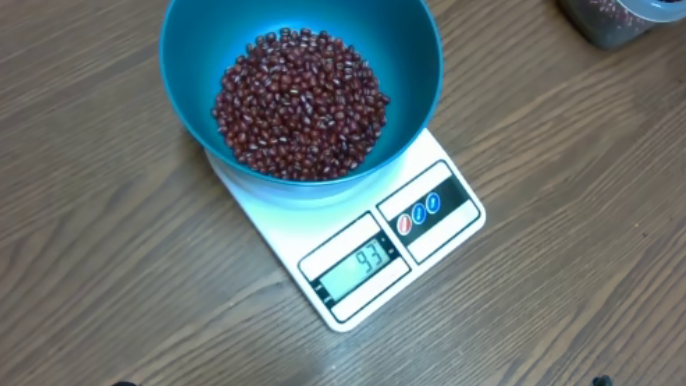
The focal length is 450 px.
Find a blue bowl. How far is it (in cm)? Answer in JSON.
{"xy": [213, 24], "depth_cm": 29.2}
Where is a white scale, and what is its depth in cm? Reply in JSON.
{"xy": [358, 238], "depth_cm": 33.0}
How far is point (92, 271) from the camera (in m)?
0.320
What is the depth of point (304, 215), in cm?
32.4
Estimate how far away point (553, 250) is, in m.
0.373
